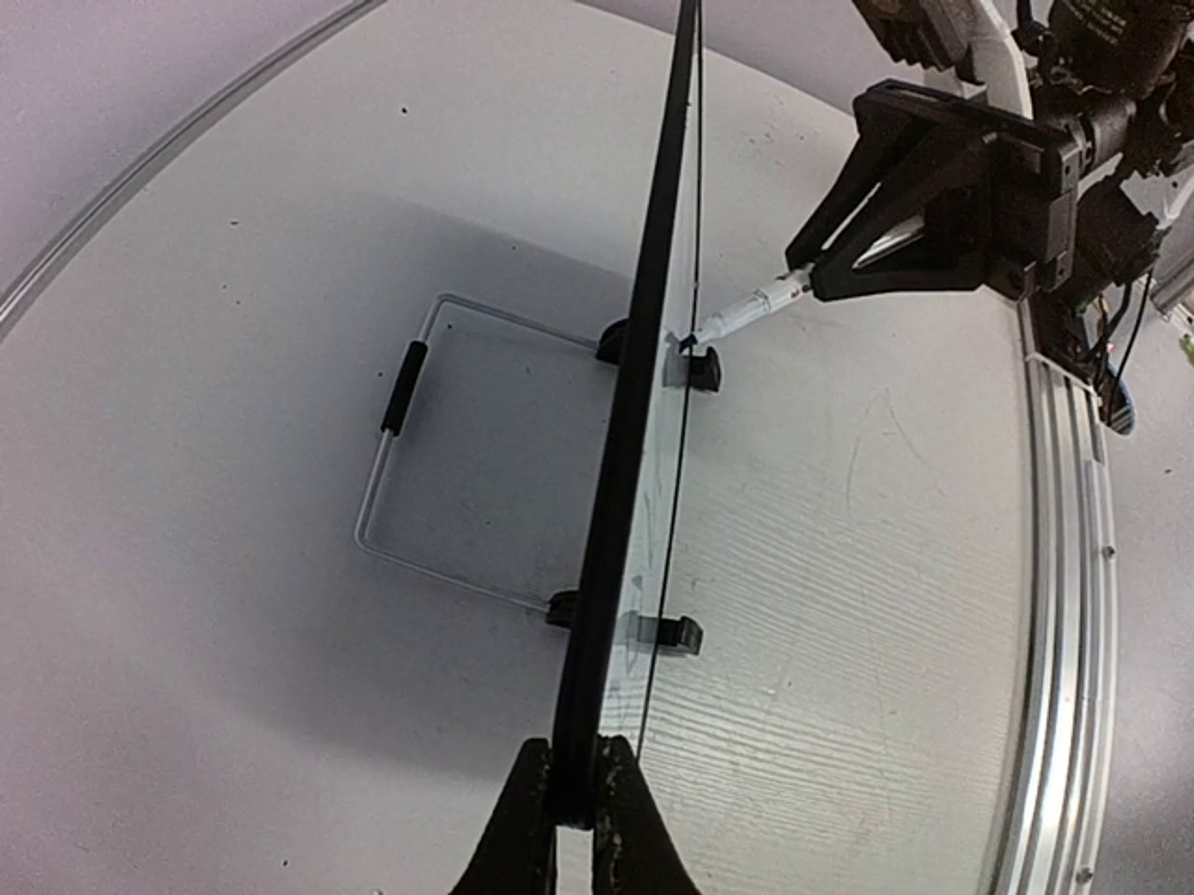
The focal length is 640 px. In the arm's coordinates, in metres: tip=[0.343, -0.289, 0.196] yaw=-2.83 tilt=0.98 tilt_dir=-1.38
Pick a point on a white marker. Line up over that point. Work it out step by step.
White marker: pixel (773, 297)
Going straight down, the gripper lands at: (583, 757)
Error right in the picture ≈ 0.073 m
Error up in the picture ≈ 0.144 m
Picture right, in the arm's axes = (cos(yaw), sin(yaw)) = (cos(-2.83), sin(-2.83)) = (-0.952, -0.307)
Picture up, in the arm's axes = (-sin(yaw), cos(yaw)) = (0.307, -0.952)
Move = error right * picture right + error up * picture up = 0.073 * (-0.952, -0.307) + 0.144 * (0.307, -0.952) = (-0.025, -0.159) m
New position = tip + move = (0.343, -0.289) + (-0.025, -0.159) = (0.318, -0.448) m
Length of the move = sqrt((-0.025)^2 + (-0.159)^2) = 0.161 m
Lined up before moving (within 0.02 m)? 0.161 >= 0.02, so no
